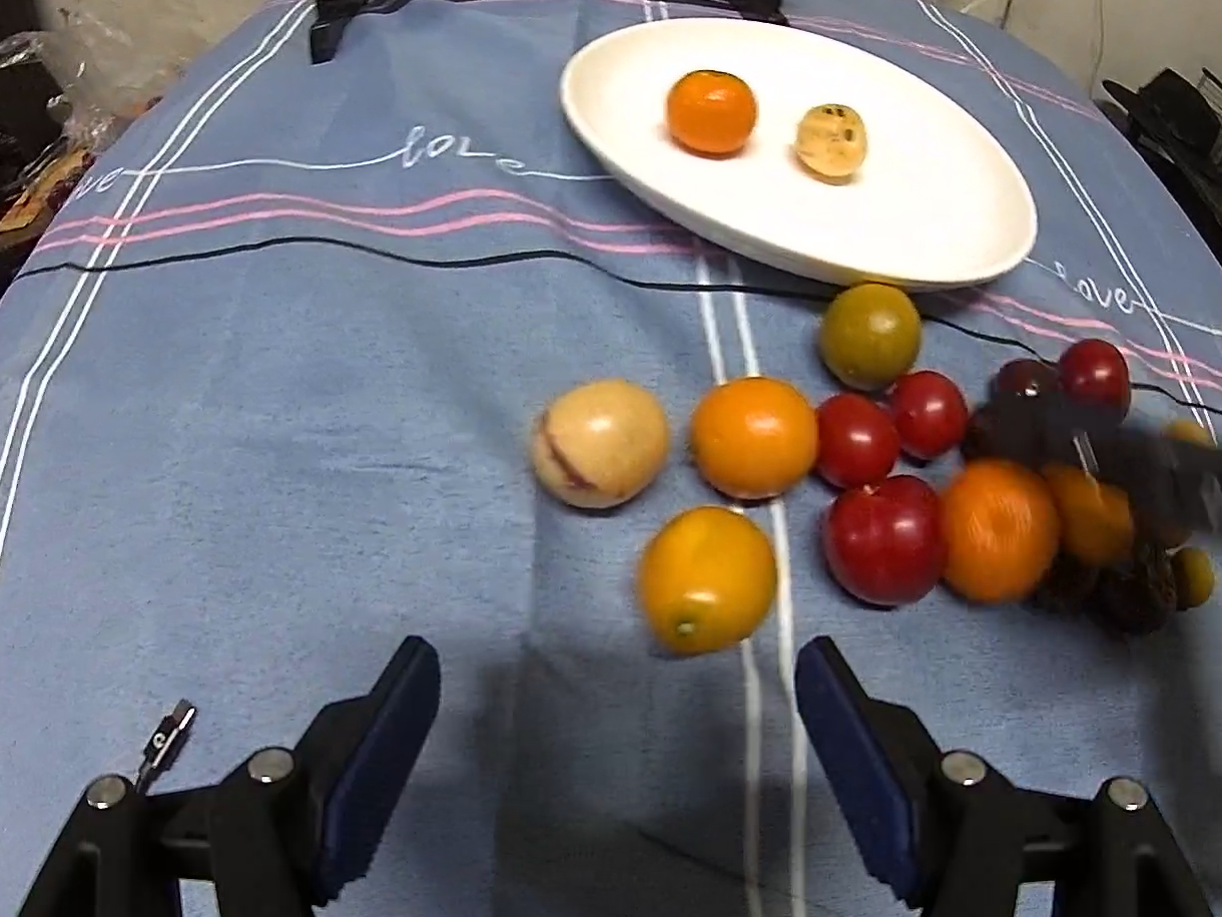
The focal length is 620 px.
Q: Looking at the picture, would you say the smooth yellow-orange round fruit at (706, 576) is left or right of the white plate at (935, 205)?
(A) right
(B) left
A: B
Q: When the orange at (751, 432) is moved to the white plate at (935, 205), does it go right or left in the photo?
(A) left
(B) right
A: B
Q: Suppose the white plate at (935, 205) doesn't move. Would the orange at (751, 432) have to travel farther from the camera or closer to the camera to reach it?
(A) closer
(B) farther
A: B
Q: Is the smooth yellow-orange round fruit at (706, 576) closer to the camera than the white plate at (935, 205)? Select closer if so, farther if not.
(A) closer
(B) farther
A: A
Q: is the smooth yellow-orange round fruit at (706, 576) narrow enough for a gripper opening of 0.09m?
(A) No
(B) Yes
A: B
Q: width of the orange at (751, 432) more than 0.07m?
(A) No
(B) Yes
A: A
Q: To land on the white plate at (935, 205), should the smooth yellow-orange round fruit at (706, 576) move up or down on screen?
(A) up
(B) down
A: A
